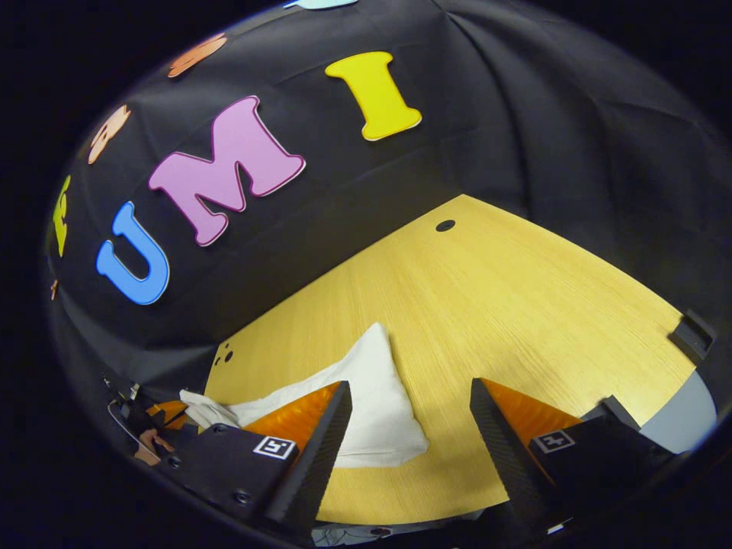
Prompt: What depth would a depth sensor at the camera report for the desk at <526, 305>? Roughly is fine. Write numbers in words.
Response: thirty centimetres

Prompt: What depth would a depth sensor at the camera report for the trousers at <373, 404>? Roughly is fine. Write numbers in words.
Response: twenty-nine centimetres

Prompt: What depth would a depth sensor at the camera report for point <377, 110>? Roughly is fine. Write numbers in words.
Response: forty-three centimetres

